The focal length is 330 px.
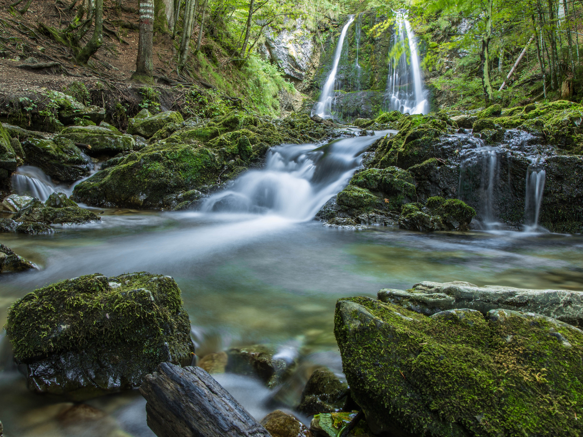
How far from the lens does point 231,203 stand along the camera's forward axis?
847 cm

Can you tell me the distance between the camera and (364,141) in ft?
34.1

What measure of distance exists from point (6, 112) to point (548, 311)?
12.6 meters

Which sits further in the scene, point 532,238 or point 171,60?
point 171,60

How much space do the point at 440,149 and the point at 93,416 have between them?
7858mm

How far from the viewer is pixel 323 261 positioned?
5009mm

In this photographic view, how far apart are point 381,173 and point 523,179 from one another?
2.86 meters

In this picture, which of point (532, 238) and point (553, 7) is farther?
point (553, 7)

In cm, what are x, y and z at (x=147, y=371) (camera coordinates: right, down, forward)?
(-96, 102, 220)

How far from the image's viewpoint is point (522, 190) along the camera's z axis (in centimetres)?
714

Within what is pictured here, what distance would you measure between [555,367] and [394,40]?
94.0ft

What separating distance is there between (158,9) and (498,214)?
19409 mm

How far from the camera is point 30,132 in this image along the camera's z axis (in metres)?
9.02

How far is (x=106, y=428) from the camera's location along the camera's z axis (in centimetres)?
189

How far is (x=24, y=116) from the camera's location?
9.50m

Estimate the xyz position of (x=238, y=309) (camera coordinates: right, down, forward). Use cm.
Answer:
(-54, 93, 338)

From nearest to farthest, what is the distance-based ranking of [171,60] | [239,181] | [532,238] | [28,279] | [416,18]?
[28,279], [532,238], [239,181], [416,18], [171,60]

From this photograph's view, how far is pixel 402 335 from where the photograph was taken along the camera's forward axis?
176cm

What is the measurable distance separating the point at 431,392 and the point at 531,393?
40 cm

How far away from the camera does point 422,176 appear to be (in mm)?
7630

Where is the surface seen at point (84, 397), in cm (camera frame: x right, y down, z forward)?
(-130, 113, 207)

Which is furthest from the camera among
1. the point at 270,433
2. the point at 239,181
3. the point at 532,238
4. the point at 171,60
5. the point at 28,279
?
the point at 171,60

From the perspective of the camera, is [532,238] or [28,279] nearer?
[28,279]
